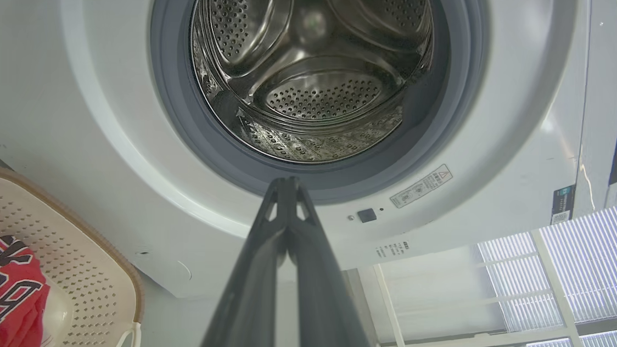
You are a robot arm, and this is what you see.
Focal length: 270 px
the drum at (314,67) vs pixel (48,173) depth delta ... 296 mm
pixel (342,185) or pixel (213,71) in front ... Pixel (342,185)
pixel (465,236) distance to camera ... 397 mm
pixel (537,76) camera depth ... 269 mm
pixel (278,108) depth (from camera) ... 738 mm
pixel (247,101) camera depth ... 725 mm
